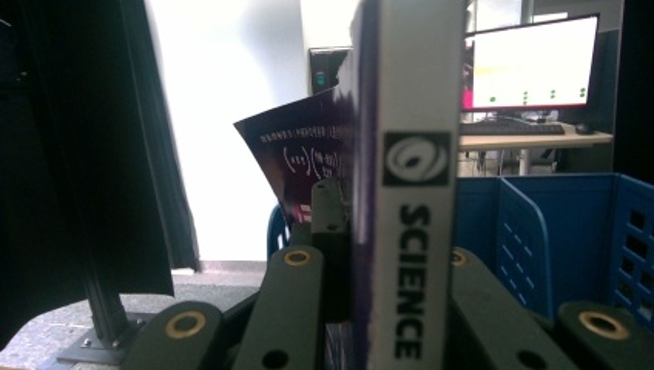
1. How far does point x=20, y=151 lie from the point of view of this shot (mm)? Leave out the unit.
1197
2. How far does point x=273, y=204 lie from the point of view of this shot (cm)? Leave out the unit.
181.6
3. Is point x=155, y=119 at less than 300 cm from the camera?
Yes
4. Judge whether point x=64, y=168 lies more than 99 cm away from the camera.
Yes
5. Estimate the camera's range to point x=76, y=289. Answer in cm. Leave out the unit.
140.0
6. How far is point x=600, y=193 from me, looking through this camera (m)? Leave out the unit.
0.254
